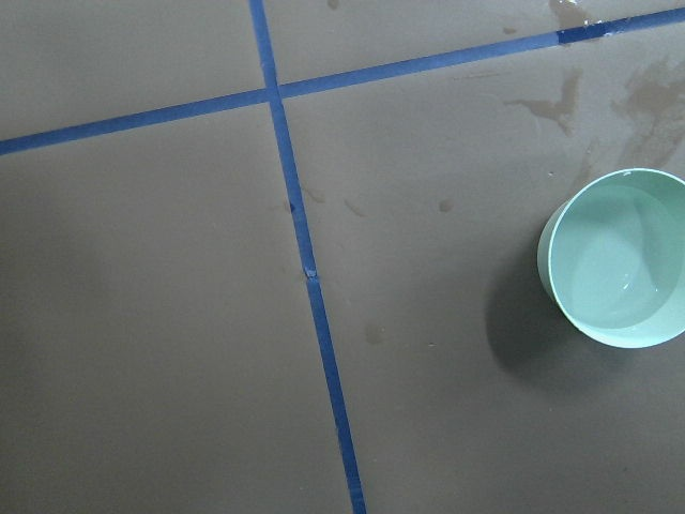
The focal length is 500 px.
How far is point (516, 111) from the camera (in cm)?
36.2
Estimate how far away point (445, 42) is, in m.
0.36
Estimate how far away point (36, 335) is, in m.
0.35
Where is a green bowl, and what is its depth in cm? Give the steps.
Position in the image: (622, 260)
Endpoints: (611, 172), (611, 345)
Size in pixels = 345 − 172 = 173 px
Physical size ≈ 11.7 cm
Distance = focal length × physical size / size in pixels = 500 × 11.7 / 173 = 33.8 cm
